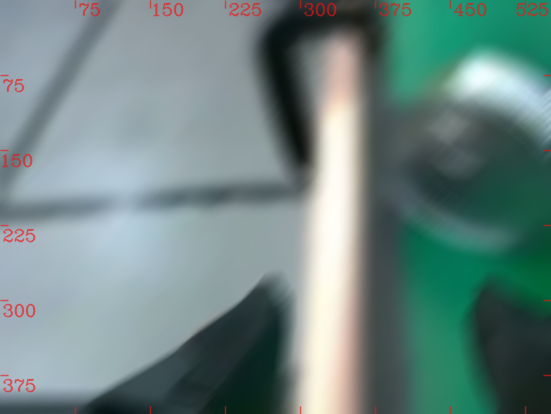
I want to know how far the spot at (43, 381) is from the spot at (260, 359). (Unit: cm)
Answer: 128.9 cm
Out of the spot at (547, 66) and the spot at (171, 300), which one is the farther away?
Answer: the spot at (171, 300)
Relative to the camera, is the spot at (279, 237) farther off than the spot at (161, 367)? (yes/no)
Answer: yes
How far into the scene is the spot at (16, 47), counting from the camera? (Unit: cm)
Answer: 235.8 cm
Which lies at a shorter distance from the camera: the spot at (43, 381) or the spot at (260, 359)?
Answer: the spot at (260, 359)
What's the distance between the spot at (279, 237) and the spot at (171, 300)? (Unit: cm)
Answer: 32.3 cm
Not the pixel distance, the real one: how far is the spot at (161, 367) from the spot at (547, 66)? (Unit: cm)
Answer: 33.8 cm
